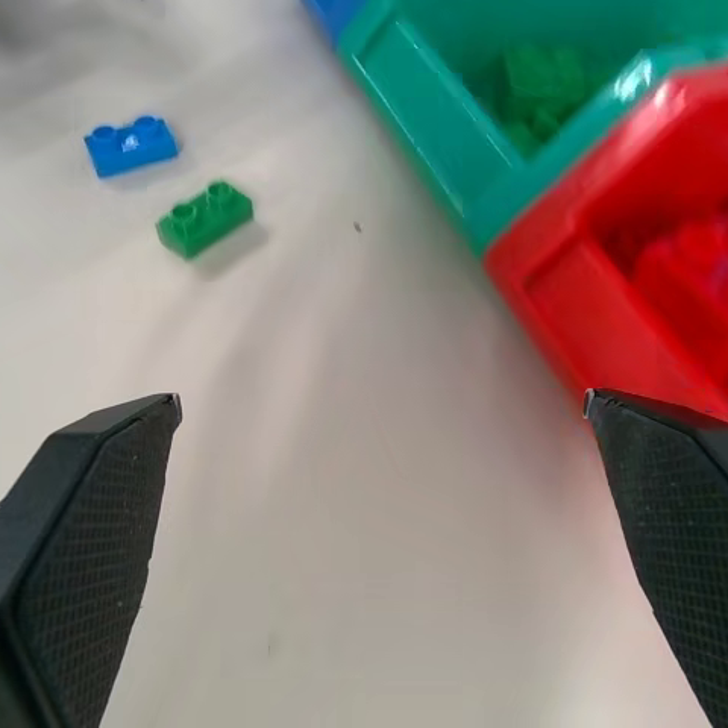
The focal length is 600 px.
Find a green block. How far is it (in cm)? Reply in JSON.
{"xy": [199, 220], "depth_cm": 20.7}
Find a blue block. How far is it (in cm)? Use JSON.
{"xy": [120, 150], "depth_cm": 22.4}
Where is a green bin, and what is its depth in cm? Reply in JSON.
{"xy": [417, 53], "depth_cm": 19.6}
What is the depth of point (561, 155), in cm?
14.7
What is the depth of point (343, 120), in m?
0.265
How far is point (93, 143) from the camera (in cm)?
22.0
